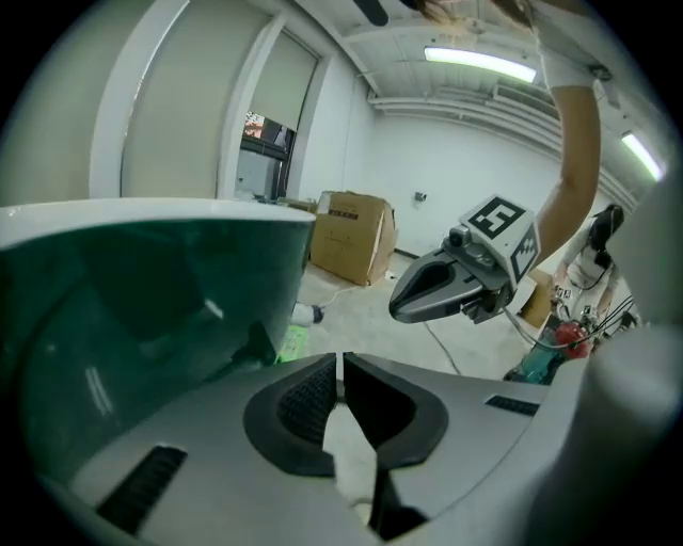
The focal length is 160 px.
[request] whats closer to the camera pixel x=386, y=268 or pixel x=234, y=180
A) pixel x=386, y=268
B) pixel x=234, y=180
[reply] B)
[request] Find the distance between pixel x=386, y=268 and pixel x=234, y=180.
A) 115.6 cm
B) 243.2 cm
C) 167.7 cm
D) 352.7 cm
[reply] C)
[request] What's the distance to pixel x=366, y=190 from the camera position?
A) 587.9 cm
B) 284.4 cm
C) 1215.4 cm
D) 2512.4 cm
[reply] B)
